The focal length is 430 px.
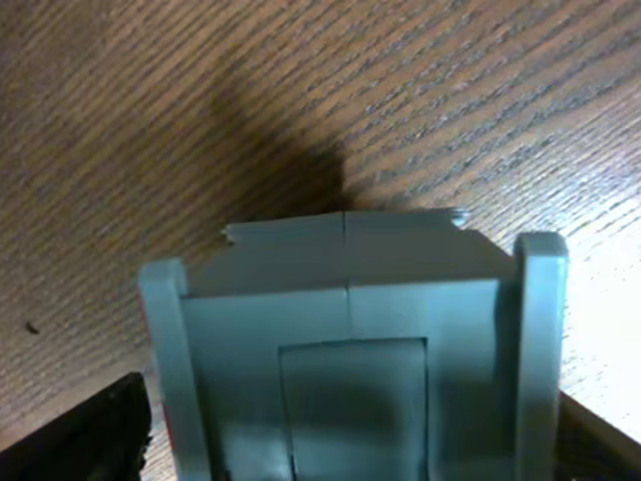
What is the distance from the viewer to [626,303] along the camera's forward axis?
0.115m

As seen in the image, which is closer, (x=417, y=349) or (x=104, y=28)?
(x=417, y=349)

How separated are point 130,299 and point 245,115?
0.196ft

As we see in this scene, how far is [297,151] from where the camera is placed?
0.352 feet

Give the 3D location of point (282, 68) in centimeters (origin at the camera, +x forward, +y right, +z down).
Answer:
(10.2, -0.9, -4.1)

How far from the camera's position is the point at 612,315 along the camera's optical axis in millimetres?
116

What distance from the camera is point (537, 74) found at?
0.331ft

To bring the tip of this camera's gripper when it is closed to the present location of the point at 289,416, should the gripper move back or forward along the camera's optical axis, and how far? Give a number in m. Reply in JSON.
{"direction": "back", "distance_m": 0.040}

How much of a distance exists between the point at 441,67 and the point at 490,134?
0.020 meters

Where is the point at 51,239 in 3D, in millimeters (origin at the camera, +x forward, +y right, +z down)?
(116, -73, 0)

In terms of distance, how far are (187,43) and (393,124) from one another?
53 mm

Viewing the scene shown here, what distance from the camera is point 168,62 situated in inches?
4.05

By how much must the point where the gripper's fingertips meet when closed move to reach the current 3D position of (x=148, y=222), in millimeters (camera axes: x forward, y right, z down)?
(18, -44, -39)

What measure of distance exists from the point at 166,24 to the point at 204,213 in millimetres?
46

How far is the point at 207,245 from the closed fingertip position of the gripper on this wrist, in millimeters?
48

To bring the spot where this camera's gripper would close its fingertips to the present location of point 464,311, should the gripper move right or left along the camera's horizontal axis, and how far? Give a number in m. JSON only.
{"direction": "right", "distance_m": 0.017}

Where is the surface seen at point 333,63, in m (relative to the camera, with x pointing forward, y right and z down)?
(0.102, 0.003, -0.042)

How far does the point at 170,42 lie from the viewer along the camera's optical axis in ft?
0.334

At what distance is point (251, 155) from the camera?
10.8 centimetres

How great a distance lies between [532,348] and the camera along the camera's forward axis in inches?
1.93

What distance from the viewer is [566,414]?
0.231 ft

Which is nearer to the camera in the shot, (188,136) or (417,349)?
(417,349)

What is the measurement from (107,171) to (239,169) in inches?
1.35
